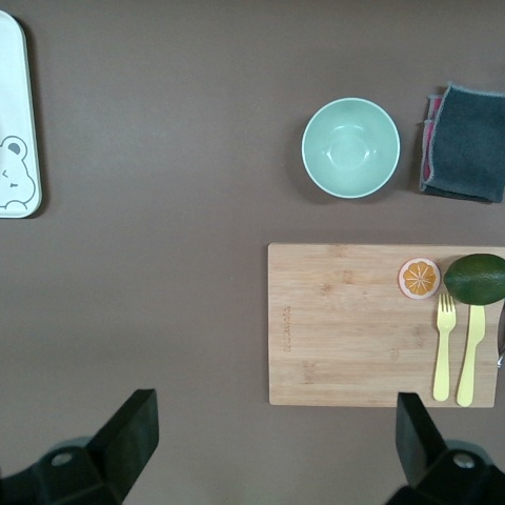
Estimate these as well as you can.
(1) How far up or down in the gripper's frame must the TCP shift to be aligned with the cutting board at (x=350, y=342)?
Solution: 0.113 m down
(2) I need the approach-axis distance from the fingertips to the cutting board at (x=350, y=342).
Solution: about 0.403 m
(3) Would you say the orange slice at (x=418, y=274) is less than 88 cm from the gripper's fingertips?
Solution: yes
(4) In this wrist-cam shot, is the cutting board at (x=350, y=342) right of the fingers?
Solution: yes
